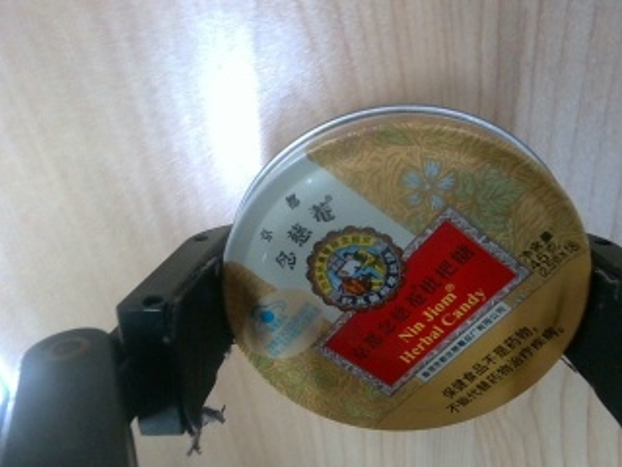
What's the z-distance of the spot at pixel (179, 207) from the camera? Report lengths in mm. The depth of the spot at pixel (179, 207) is 125 mm.
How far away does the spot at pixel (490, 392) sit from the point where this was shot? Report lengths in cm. The camera sees the spot at pixel (490, 392) at a depth of 8.4 cm.
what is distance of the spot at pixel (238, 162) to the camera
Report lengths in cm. The spot at pixel (238, 162) has a depth from the camera of 11.7 cm.
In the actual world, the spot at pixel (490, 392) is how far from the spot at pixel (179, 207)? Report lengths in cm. The straight-line distance between the spot at pixel (490, 392) and the spot at pixel (179, 207) is 9.4 cm.
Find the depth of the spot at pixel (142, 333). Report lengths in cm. The distance from the camera to the spot at pixel (142, 333) is 6.8 cm.
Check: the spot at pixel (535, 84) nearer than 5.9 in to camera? Yep.
